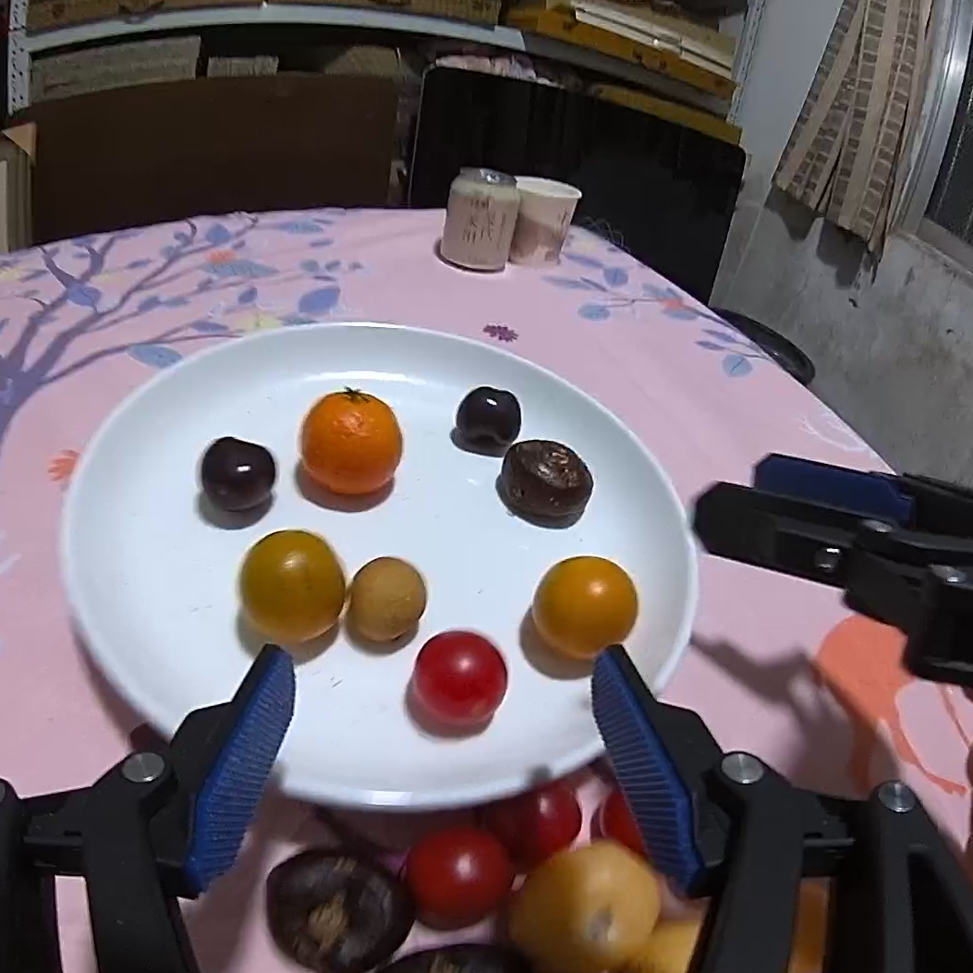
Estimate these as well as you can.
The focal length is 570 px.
A list sorted from nearest to farthest from the camera puts the dark fruit located at <339, 917> before the paper cup. Is that order wrong or correct?
Answer:
correct
In standard pixel coordinates, does the paper cup have a larger x-coordinate than the orange located at <349, 433>?
Answer:
yes
Which border of the image, left or right, is farther from the white plate located at <150, 570>?
Answer:
right
Which of the dark fruit located at <339, 917> or the paper cup would a ball rolled straight from the camera at constant speed take longer to hit, if aimed at each in turn?
Answer:
the paper cup
Looking at this photo, which side of the paper cup holds the dark fruit located at <339, 917>, left or right?
Answer:
left
